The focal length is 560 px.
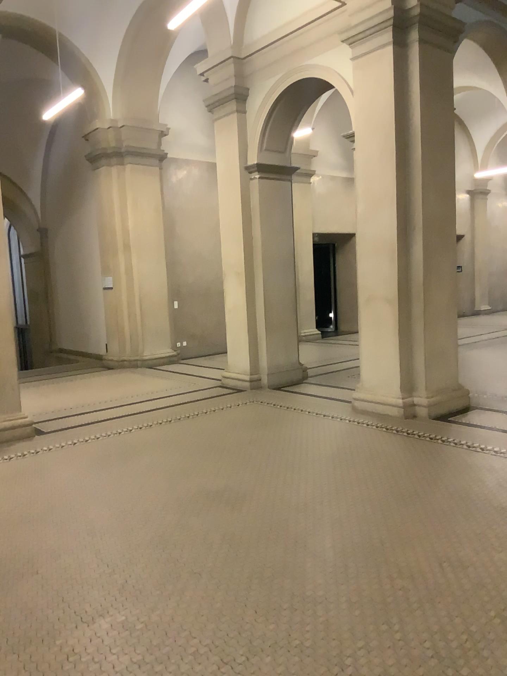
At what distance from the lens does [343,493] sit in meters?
3.99

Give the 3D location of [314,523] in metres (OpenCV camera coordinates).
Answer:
(0.39, 1.22, 3.55)

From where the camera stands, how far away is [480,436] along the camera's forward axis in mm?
4996

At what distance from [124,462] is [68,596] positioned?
6.72ft

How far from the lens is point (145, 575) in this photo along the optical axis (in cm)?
303

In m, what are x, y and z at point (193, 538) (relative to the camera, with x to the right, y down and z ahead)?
(-0.36, 1.27, 3.43)

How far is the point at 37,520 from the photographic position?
3.82 m

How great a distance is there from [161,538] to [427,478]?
2.03 metres

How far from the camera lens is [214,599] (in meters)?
2.77

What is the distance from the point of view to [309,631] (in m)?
2.49

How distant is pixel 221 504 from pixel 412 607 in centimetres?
162

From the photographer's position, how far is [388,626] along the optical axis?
98.1 inches

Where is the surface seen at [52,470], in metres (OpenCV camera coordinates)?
(-1.70, 1.19, 4.79)

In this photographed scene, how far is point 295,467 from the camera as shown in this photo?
15.0ft

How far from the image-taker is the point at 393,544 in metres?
3.21
